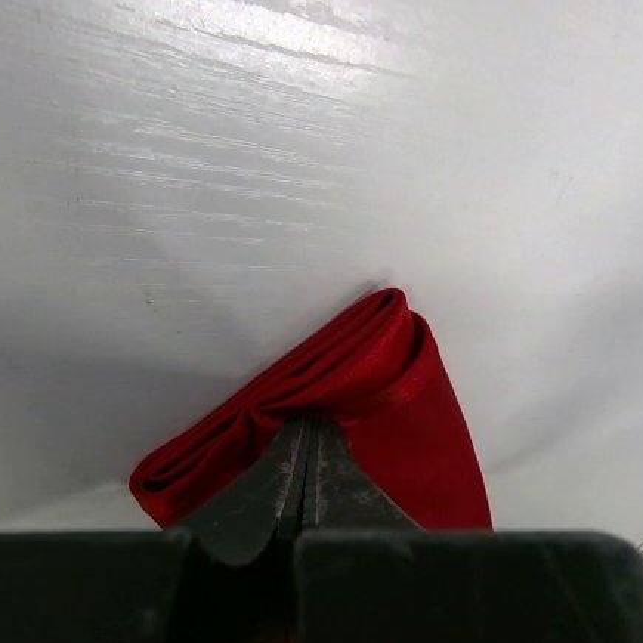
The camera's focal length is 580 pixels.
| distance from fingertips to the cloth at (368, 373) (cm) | 2 |
